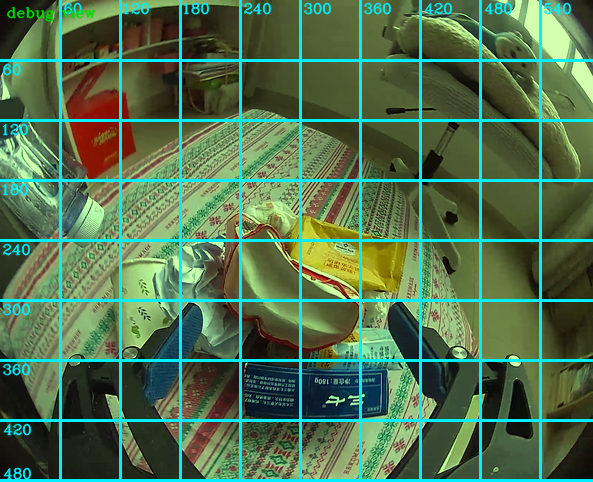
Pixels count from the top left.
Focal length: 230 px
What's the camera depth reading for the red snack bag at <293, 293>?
~140 millimeters
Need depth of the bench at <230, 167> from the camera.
~349 millimeters
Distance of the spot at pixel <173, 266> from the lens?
~129 millimeters
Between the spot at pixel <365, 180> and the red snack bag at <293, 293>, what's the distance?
~321 millimeters
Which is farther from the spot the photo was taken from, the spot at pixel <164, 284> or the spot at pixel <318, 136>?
the spot at pixel <318, 136>
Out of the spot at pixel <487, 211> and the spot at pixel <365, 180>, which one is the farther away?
the spot at pixel <487, 211>
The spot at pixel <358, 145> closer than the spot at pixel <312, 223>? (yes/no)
no
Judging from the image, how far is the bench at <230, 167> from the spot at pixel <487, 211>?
~1314 millimeters
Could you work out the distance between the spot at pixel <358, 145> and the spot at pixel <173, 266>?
~1108 millimeters
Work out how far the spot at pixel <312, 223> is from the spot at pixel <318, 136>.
~284 millimeters
